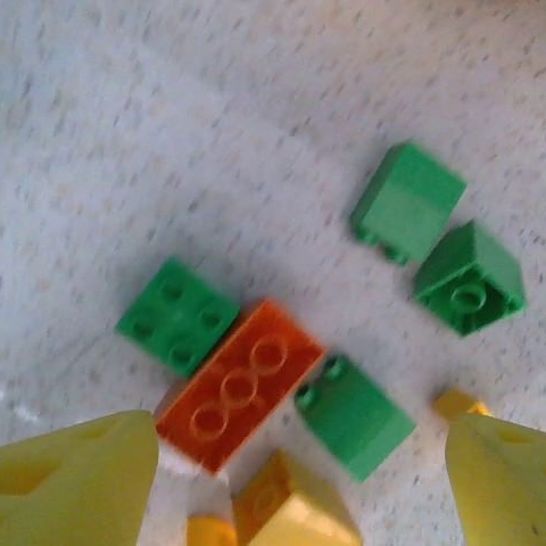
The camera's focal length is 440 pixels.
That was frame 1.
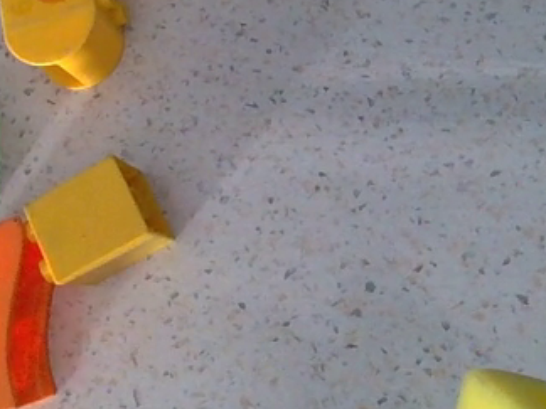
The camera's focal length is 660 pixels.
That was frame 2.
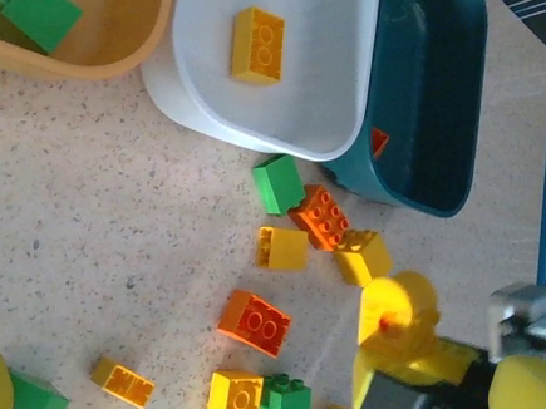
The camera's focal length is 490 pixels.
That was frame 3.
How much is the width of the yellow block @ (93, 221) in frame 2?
44 millimeters
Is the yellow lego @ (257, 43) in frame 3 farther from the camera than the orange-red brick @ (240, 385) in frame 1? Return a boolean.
True
